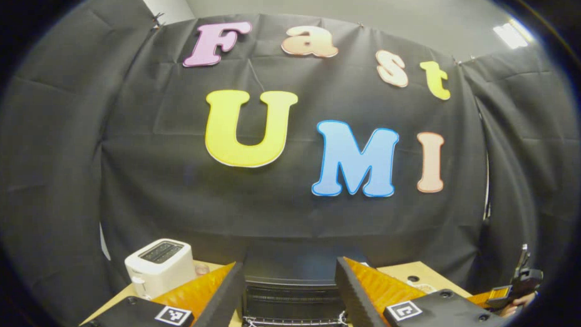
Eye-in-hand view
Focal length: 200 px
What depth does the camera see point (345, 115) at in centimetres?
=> 77.4 cm
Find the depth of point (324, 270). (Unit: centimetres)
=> 42.0 cm
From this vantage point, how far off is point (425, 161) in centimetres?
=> 78.4 cm
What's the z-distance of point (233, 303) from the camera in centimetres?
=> 9.8 cm
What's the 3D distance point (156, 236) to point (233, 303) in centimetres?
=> 86.3 cm
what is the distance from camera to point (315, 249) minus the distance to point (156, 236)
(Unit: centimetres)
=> -13.8 cm
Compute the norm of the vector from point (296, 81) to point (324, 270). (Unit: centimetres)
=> 76.7 cm
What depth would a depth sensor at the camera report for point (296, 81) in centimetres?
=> 76.8 cm
